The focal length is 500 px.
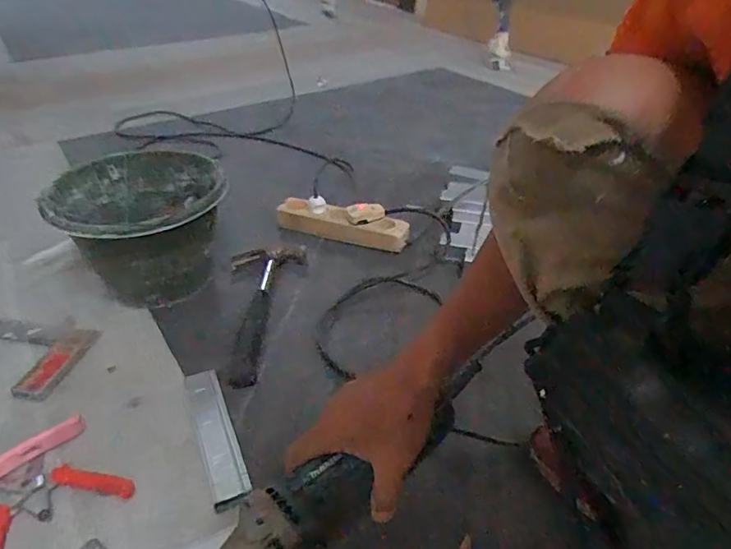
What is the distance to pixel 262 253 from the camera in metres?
0.852

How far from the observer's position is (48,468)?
529 millimetres

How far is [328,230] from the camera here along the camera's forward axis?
90.0 centimetres

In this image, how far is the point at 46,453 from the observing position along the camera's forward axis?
0.542 meters

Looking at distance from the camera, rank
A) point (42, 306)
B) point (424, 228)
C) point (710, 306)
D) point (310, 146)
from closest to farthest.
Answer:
point (710, 306) < point (42, 306) < point (424, 228) < point (310, 146)

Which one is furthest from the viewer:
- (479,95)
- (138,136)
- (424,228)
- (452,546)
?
(479,95)

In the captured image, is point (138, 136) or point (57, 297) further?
point (138, 136)

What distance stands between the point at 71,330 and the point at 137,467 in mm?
269

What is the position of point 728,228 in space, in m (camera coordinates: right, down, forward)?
(0.162, -0.020, 0.225)

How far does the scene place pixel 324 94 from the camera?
5.236ft

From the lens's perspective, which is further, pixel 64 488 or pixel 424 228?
pixel 424 228

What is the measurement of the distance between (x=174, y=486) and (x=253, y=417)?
0.108 m

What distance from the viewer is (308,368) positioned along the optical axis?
0.676 m

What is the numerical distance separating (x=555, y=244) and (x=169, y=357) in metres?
0.571

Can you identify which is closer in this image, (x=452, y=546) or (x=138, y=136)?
(x=452, y=546)

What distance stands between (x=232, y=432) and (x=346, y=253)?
1.302 ft

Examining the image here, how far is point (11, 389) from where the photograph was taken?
2.031 ft

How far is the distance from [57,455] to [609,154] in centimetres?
59.4

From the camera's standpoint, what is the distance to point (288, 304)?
771mm

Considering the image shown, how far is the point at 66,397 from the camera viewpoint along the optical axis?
612mm

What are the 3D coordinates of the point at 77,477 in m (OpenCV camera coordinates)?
(-0.299, 0.211, 0.524)

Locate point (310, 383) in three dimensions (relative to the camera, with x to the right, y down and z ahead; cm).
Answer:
(-7.2, 14.1, 65.2)

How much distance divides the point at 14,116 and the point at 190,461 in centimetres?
121.1
